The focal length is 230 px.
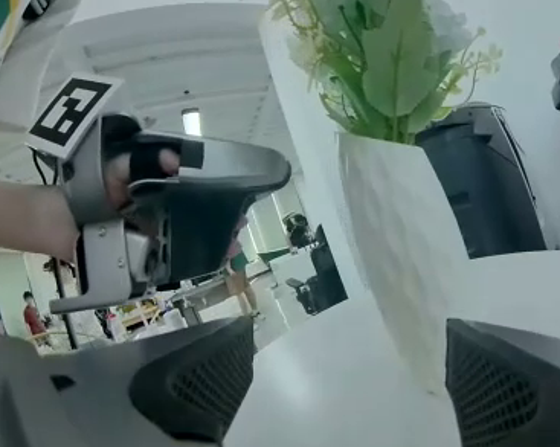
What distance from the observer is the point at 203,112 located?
9.343ft

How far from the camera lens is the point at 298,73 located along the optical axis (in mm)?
1257

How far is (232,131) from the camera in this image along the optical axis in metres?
3.621

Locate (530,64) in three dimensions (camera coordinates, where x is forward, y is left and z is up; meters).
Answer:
(0.560, -1.210, 0.821)

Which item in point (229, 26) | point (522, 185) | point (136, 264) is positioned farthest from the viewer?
point (229, 26)

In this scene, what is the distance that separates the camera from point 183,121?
238.7cm

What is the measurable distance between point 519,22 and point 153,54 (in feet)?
8.760

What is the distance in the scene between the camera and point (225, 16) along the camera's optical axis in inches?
51.20

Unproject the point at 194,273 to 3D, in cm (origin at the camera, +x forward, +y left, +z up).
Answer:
(18.2, 6.7, -3.9)

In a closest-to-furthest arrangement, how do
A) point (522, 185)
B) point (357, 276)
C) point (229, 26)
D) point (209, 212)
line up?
point (209, 212) < point (522, 185) < point (357, 276) < point (229, 26)

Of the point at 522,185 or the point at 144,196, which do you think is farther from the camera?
the point at 522,185

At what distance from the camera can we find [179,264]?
17.6 centimetres

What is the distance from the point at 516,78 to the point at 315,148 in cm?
122.3

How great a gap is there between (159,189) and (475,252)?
949mm

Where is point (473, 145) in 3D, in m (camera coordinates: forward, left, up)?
(0.592, -0.664, 0.273)

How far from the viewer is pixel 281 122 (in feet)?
12.169

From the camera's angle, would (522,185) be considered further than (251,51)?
No

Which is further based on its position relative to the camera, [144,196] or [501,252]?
[501,252]

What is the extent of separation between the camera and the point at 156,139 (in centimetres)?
14.1

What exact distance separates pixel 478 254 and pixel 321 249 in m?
0.986

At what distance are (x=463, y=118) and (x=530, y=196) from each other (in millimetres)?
457

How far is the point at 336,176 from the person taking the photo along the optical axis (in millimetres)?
1258

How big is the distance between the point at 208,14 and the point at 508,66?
75.31 inches
